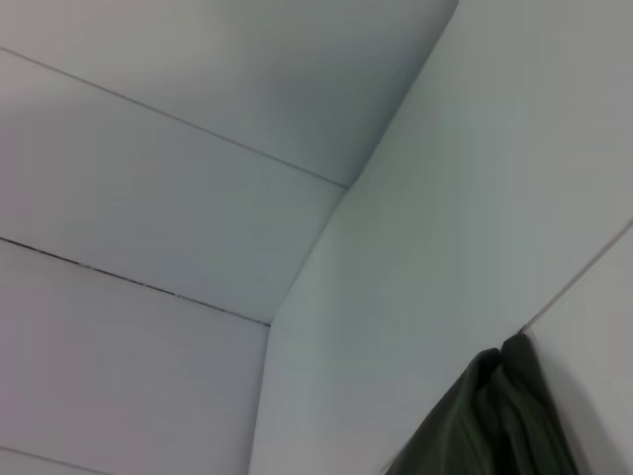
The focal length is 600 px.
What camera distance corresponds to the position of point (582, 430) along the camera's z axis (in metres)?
0.35

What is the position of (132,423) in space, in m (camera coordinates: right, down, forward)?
(-0.329, 0.317, 1.043)

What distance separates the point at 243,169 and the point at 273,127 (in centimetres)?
10.0

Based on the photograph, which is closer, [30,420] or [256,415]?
[30,420]

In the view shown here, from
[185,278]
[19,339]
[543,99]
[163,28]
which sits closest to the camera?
[543,99]

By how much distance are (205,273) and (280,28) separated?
515 mm

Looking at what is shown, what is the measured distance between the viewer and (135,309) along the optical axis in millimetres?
1172

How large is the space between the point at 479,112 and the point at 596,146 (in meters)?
0.23

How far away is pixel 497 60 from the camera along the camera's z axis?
0.66m

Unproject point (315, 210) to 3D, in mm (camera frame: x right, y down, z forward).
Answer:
(-14, -53, 1092)

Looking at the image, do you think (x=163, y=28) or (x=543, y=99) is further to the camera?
(x=163, y=28)

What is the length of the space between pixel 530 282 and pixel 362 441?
28.5 cm

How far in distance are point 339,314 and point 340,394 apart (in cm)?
14.4

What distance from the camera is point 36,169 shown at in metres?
1.04

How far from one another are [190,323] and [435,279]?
0.71 m

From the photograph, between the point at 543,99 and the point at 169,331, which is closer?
the point at 543,99

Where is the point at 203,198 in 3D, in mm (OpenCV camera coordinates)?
(-214, -74, 1075)

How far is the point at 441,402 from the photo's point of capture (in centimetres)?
44.9

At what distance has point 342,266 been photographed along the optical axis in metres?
0.94

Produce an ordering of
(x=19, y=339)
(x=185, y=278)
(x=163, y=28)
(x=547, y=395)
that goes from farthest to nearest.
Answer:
(x=185, y=278)
(x=19, y=339)
(x=163, y=28)
(x=547, y=395)

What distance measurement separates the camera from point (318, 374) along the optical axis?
86.2 cm

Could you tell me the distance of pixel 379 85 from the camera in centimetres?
93.7

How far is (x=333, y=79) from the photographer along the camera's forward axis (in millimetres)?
932
